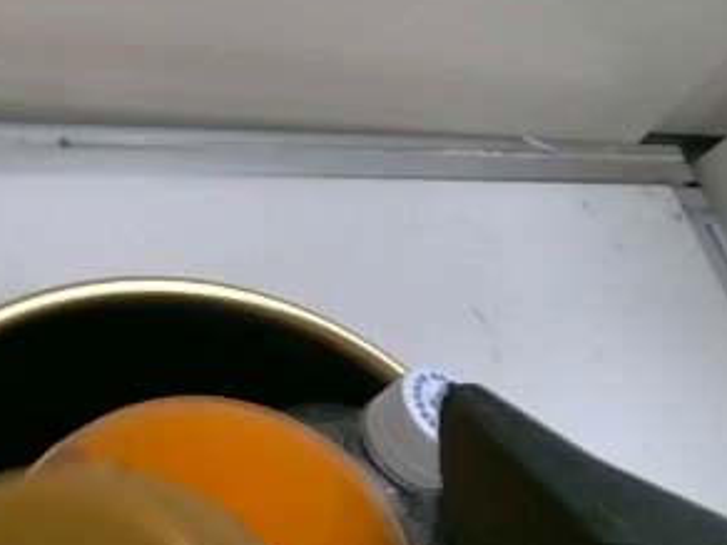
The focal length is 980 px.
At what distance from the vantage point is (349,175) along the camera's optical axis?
72.1 cm

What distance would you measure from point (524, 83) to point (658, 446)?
29.0cm

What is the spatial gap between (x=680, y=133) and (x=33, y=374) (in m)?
0.764

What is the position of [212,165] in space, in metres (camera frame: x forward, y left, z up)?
(0.668, 0.105, 0.074)

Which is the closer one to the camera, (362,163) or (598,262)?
(362,163)

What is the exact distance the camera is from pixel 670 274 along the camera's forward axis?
32.54 inches

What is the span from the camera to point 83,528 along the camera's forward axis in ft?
0.276

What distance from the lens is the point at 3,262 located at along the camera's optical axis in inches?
21.68

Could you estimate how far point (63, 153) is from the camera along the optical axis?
617 mm

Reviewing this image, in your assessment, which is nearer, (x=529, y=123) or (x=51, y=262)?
(x=51, y=262)

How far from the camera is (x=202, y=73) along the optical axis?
0.650 m

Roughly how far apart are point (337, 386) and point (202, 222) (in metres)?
0.345

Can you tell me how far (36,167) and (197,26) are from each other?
5.37 inches

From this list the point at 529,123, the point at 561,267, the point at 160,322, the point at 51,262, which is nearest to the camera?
the point at 160,322

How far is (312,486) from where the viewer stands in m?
0.145

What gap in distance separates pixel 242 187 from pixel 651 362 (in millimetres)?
335

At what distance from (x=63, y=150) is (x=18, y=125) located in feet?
0.114

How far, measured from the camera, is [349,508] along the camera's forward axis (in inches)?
5.75

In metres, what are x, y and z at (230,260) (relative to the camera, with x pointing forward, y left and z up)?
(0.627, 0.087, 0.008)

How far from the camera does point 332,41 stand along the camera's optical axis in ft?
2.186

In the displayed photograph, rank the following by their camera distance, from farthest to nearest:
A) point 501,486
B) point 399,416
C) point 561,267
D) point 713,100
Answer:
point 713,100
point 561,267
point 399,416
point 501,486

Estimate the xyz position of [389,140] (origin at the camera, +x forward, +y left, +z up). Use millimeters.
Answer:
(767, -18, 102)

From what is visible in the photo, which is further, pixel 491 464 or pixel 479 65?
pixel 479 65
